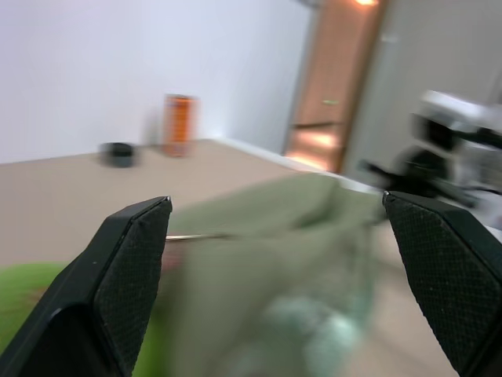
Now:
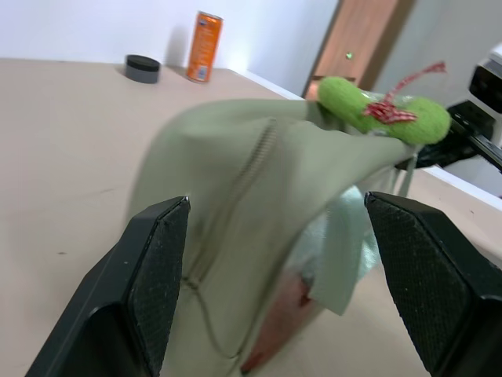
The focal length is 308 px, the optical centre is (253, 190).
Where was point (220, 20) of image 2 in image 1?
[187, 99]
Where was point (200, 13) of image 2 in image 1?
[167, 96]
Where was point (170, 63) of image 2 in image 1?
[146, 144]
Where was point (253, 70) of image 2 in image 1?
[233, 135]
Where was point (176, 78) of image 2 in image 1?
[154, 158]
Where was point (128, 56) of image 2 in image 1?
[101, 145]
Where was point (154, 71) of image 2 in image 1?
[128, 155]
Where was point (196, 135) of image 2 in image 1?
hidden
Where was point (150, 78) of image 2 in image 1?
[126, 163]
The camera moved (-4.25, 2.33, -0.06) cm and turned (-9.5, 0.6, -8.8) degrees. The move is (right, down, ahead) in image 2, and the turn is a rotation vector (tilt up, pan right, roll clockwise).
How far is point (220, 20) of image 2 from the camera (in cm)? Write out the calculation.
Match in image 1: (187, 99)
Lens distortion: small
Without the rotation = (187, 99) rotated by (9.5, -0.6, 8.8) degrees = (199, 30)
Disparity in x = 199 - 220 = -21 px
Pixels from centre = 199 - 253 = -54 px
Depth = (focal length * move right - pixels from centre * move ahead) / disparity = (308 * (-4.25) - (-54) * (-0.06)) / (-21) = (-1309 - 3.24) / (-21) = -1312.24 / (-21) = 62.5 cm
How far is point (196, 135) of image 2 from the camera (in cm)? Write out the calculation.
Match in image 1: hidden, so can't triangulate
Estimated depth ≈ 13.4 cm
